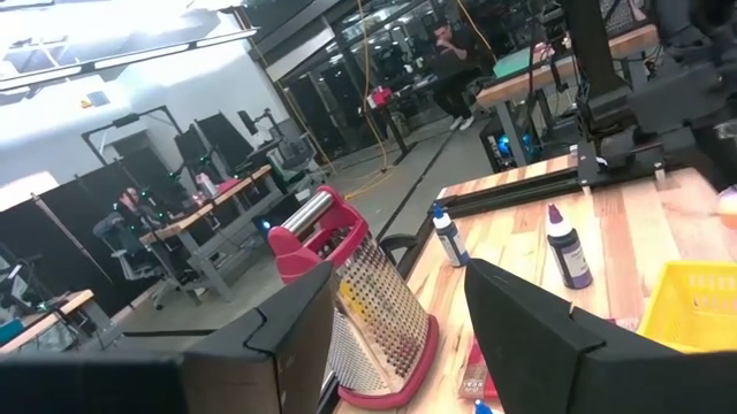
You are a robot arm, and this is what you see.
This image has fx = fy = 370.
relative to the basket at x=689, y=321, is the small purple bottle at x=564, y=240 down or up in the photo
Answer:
up
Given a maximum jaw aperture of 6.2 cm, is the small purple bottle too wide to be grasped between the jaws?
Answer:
No
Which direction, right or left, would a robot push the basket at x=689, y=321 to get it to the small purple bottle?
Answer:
left
